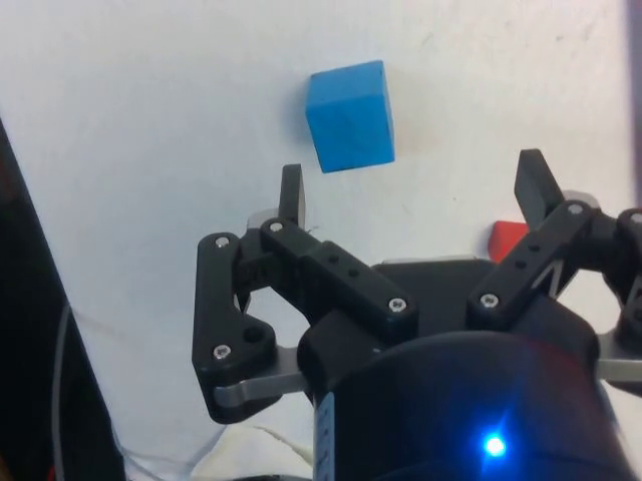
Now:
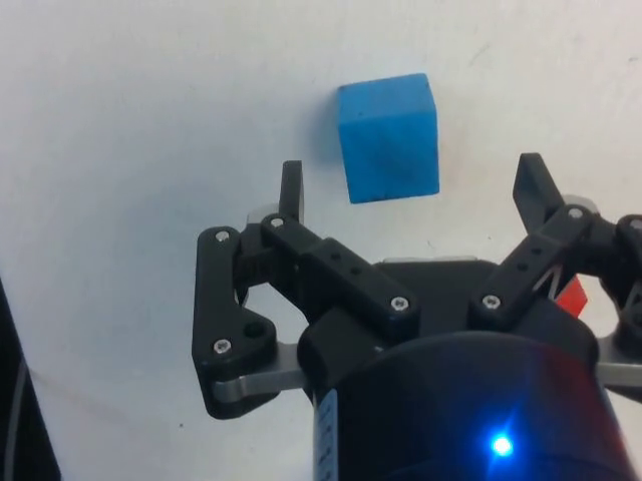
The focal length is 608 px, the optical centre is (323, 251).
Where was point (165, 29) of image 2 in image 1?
[162, 35]
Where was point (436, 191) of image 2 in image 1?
[392, 160]
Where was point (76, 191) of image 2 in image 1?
[101, 174]
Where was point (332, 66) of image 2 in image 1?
[303, 58]
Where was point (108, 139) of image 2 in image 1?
[124, 129]
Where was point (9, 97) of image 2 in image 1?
[41, 98]
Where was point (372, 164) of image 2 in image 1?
[337, 140]
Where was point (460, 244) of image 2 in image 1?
[429, 204]
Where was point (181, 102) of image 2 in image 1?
[180, 95]
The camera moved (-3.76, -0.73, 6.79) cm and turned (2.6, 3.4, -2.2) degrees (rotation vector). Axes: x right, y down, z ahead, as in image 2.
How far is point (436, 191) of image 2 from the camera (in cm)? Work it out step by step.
Match in image 1: (392, 160)
Lens distortion: small
Corrected for the turn = (392, 160) rotated by (-2.6, -3.4, 2.2) degrees = (358, 190)
Parallax in x = 358 − 436 = -78 px
Pixels from centre = 358 − 323 = 35 px
Depth = (focal length × move right − pixels from centre × move ahead) ÷ parallax = (608 × (-3.76) − 35 × 6.79) ÷ (-78) = (-2286.08 − 237.65) ÷ (-78) = -2523.73 ÷ (-78) = 32.4 cm
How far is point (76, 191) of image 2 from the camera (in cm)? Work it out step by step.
Match in image 1: (101, 174)
Lens distortion: small
Corrected for the turn = (101, 174) rotated by (-2.6, -3.4, 2.2) degrees = (63, 191)
Parallax in x = 63 − 76 = -13 px
Pixels from centre = 63 − 323 = -260 px
Depth = (focal length × move right − pixels from centre × move ahead) ÷ parallax = (608 × (-3.76) − (-260) × 6.79) ÷ (-13) = (-2286.08 − (-1765.4)) ÷ (-13) = -520.68 ÷ (-13) = 40.1 cm
